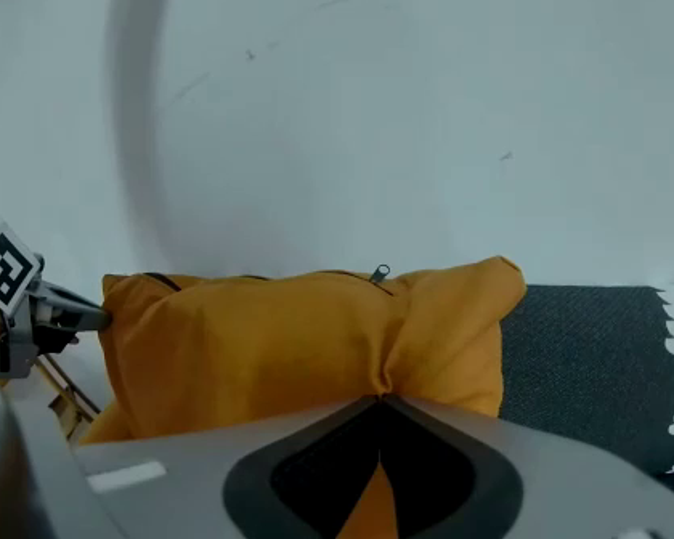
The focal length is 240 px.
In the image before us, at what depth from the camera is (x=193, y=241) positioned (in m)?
0.39

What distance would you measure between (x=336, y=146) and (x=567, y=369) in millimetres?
306

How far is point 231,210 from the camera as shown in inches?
12.55

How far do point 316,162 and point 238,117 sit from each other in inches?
4.40

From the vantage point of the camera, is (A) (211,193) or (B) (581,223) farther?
(A) (211,193)

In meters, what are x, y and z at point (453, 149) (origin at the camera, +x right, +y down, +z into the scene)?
(0.094, -0.102, 0.177)

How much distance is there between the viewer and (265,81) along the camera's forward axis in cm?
21.5

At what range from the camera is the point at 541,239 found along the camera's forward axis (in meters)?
0.17

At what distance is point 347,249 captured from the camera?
0.27m

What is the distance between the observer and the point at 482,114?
0.15m

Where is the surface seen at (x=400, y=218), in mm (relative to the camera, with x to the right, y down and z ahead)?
(61, -50, 229)

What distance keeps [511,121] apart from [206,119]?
0.33 metres

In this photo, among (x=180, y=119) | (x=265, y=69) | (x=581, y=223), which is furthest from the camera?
(x=180, y=119)

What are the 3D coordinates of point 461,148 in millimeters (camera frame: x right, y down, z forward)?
(100, -103, 174)

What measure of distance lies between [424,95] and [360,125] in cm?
6.2

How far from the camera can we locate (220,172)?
11.62 inches

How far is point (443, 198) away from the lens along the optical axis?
201 mm

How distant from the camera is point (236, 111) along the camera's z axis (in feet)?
0.80

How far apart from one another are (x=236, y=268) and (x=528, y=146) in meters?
0.39

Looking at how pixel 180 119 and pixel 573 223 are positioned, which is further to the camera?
pixel 180 119

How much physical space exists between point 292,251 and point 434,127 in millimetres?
209

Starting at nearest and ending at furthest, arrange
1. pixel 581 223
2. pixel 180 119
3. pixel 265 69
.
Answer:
pixel 581 223, pixel 265 69, pixel 180 119

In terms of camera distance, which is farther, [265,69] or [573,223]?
[265,69]
